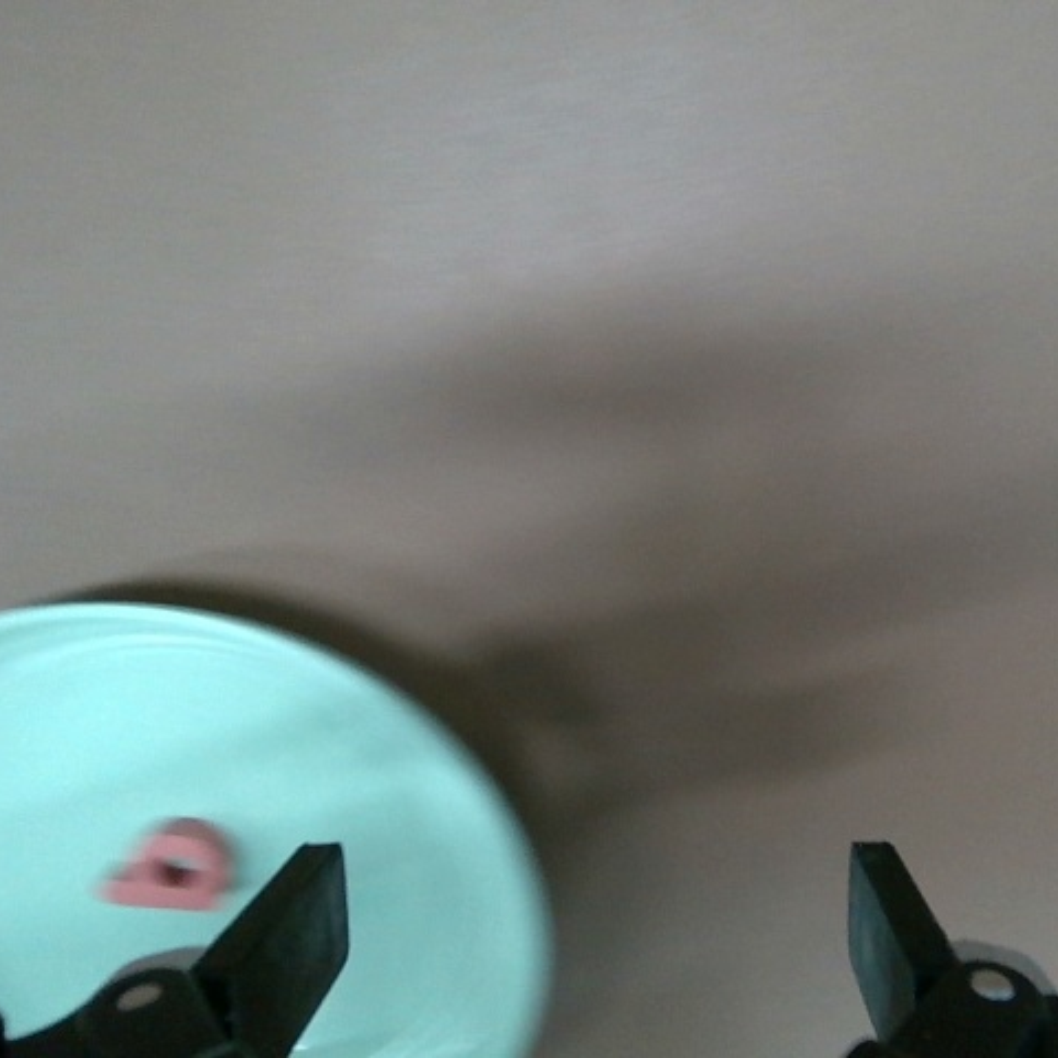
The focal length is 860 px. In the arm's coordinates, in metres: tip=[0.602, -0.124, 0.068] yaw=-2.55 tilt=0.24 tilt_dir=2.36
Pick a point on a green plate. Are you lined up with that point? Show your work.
Green plate: pixel (102, 721)
Going straight down, the gripper lands at: (603, 677)
Gap right in the image ≈ -0.131 m
Gap up in the image ≈ -0.003 m
Image right, in the arm's axes = (cos(yaw), sin(yaw)) = (cos(-2.55), sin(-2.55)) = (-0.830, -0.558)
Image up, in the arm's axes = (-sin(yaw), cos(yaw)) = (0.558, -0.830)
Move = gap right · image right + gap up · image up = -0.131 · (-0.830, -0.558) + (-0.003) · (0.558, -0.830) = (0.107, 0.076) m
Target = tip + move = (0.602, -0.124) + (0.107, 0.076) = (0.709, -0.048) m
Distance to move = √(0.107² + 0.076²) = 0.131 m
Lined up (within 0.02 m)? 0.131 ≥ 0.02, so no
